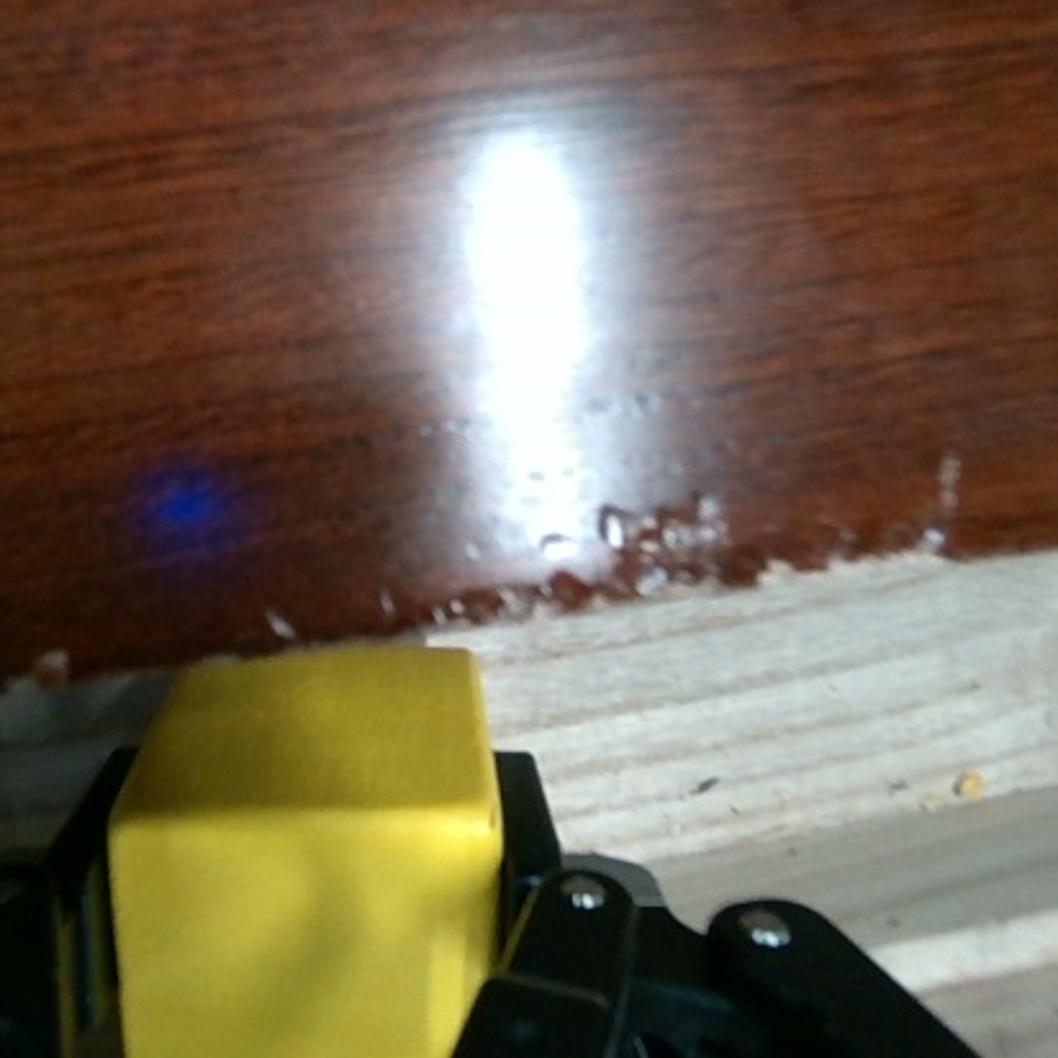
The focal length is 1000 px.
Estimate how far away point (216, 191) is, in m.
0.088
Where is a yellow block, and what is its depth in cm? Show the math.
Position in the image: (304, 838)
Edge pixels: (111, 852), (499, 852)
Size in pixels = 499 - 111 = 388 px
Actual size ≈ 5.0 cm
Depth = focal length × actual size / size in pixels = 1000 × 5.0 / 388 = 12.9 cm
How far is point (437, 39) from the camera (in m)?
0.091
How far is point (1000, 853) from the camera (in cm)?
17.4
